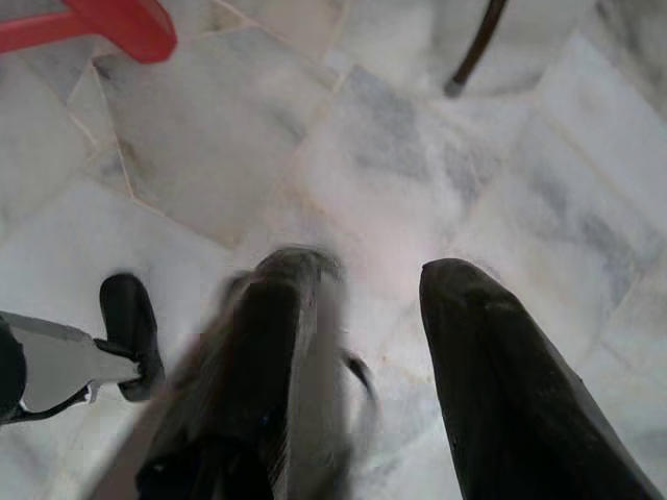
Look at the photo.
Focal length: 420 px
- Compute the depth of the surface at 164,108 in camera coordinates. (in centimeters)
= 61.1
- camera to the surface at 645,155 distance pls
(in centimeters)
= 64.3
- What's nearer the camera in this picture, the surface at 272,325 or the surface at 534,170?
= surface at 272,325
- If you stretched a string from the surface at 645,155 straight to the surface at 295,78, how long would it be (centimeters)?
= 55.0
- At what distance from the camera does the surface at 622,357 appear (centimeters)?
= 67.4
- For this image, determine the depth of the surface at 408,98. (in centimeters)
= 62.3
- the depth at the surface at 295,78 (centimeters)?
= 61.6
